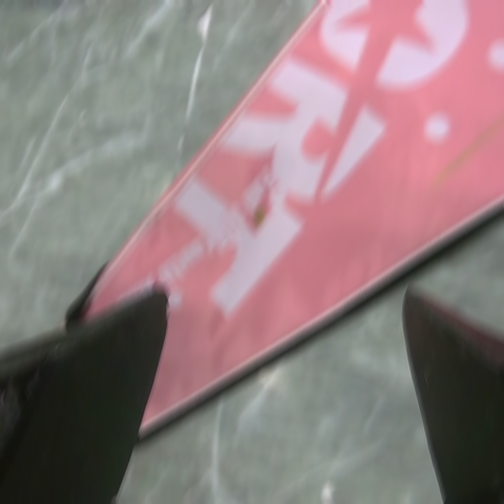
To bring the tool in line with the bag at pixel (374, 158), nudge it right.
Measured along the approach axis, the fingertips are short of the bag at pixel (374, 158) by 14 centimetres.
